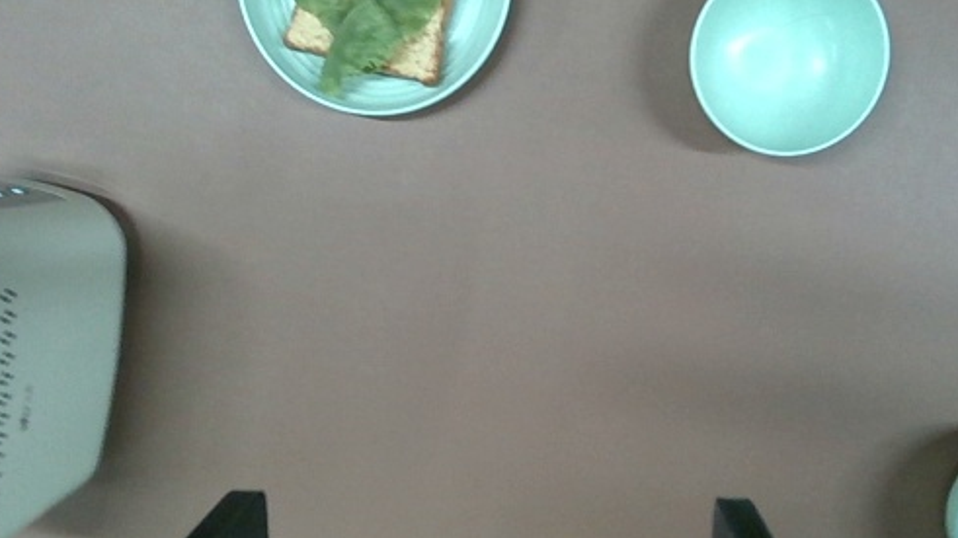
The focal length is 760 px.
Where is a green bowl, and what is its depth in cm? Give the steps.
Position in the image: (791, 36)
Endpoints: (691, 54), (888, 54)
Size in pixels = 888 - 691 = 197 px
Actual size ~ 13.3 cm
Distance = focal length * actual size / size in pixels = 760 * 13.3 / 197 = 51.3 cm
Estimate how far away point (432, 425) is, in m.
0.61
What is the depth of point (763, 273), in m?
0.59
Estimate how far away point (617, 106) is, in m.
0.57
